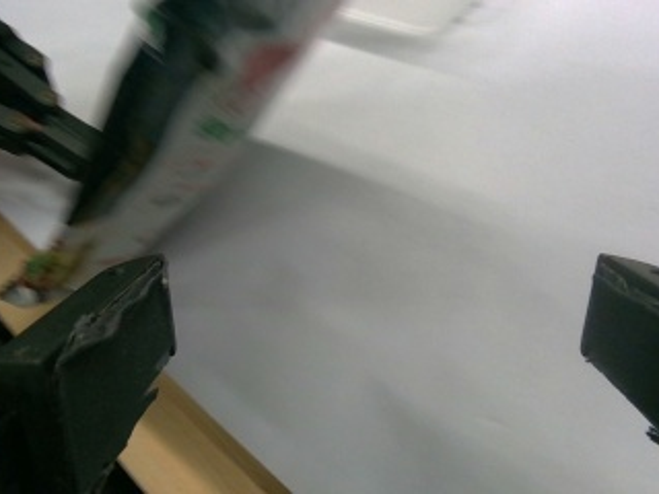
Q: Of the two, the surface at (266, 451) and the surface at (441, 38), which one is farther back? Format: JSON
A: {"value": "surface at (441, 38)"}
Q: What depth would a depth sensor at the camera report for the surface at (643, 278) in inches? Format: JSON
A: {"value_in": 3.1}
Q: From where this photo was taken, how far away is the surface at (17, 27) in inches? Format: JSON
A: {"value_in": 14.8}
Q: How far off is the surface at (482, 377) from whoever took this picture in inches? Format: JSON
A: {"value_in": 6.5}
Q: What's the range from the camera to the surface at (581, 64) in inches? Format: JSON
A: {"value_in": 10.2}
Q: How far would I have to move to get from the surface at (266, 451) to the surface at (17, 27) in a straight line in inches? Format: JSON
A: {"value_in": 16.2}
